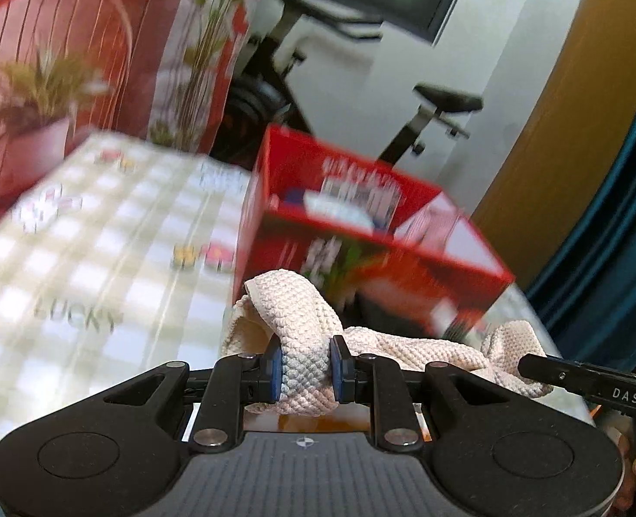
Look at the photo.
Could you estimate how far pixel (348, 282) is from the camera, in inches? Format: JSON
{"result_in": 12.1}
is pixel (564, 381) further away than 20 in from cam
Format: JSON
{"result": false}
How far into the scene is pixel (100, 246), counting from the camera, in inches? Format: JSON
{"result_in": 12.1}
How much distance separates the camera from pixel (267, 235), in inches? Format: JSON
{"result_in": 10.5}
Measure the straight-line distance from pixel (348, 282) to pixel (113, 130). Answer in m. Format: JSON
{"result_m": 0.598}
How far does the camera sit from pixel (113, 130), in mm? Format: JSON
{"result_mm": 548}
